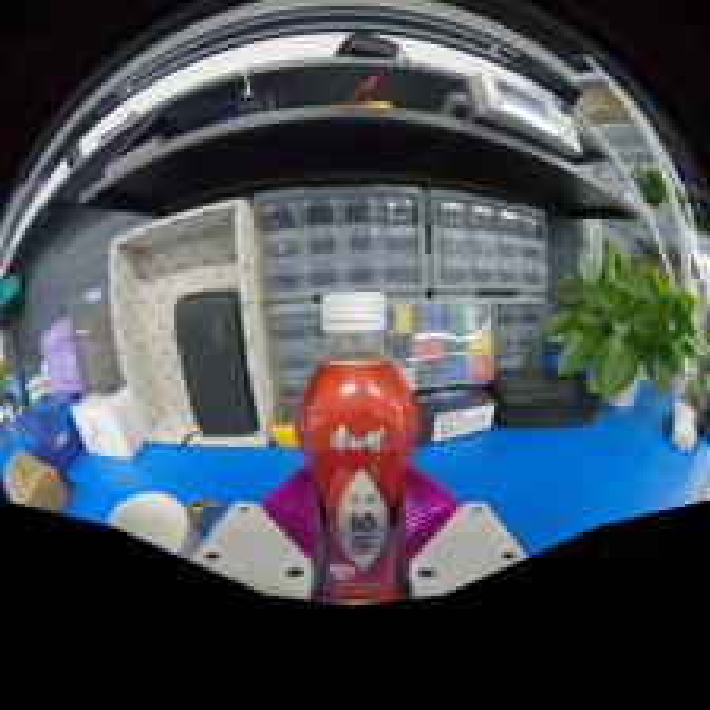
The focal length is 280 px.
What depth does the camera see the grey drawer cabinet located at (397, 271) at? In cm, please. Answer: 44.1 cm
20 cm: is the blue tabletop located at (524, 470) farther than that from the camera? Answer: Yes
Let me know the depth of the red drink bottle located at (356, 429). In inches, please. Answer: 3.7 in
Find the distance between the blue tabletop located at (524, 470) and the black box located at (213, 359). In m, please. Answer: 0.442 m
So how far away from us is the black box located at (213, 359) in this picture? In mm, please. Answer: 346 mm
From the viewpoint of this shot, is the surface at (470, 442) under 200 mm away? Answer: No
